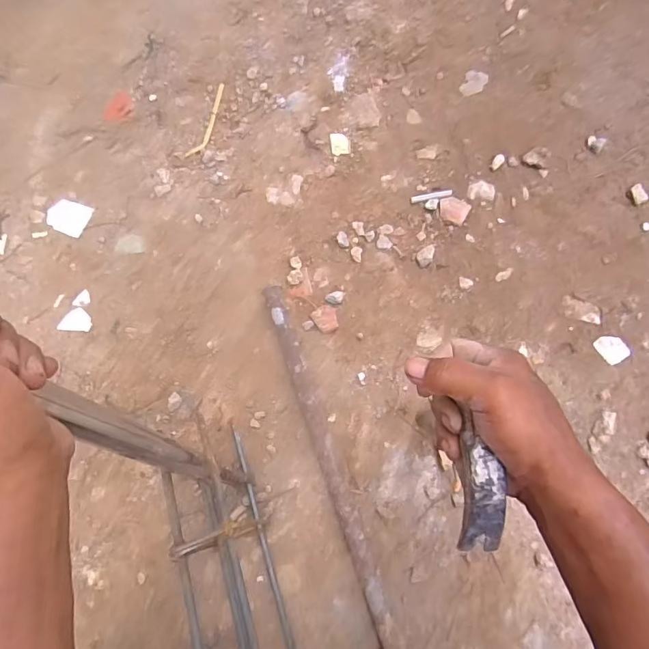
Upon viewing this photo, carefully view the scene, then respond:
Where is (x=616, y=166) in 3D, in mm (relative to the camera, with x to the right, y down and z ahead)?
(446, -241, 702)

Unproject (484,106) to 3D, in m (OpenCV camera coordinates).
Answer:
(0.252, -0.344, 0.727)

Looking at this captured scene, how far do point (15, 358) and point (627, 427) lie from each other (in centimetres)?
63.9

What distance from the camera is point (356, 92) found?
2.412 feet

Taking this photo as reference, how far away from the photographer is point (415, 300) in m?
0.626

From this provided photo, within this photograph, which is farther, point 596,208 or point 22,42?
point 22,42

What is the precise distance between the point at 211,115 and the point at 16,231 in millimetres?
335

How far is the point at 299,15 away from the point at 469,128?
35.7 cm

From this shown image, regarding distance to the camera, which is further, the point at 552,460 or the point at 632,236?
the point at 632,236

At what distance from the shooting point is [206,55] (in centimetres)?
75.5

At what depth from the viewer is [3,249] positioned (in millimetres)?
644

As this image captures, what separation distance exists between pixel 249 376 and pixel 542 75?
67.5 cm

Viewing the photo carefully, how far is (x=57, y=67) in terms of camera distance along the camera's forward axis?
2.416ft

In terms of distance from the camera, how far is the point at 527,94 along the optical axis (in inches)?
29.24

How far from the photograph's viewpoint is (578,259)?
2.121 feet

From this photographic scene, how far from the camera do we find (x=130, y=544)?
526 mm

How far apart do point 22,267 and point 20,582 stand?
562 millimetres

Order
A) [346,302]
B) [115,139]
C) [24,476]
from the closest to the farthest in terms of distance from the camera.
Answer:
1. [24,476]
2. [346,302]
3. [115,139]

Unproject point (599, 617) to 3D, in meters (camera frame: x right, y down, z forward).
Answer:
(0.155, 0.165, 0.259)

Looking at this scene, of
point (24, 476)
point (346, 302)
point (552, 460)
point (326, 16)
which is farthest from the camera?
point (326, 16)

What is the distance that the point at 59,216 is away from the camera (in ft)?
2.172

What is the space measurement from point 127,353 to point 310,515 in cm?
31.3

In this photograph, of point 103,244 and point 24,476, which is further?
point 103,244
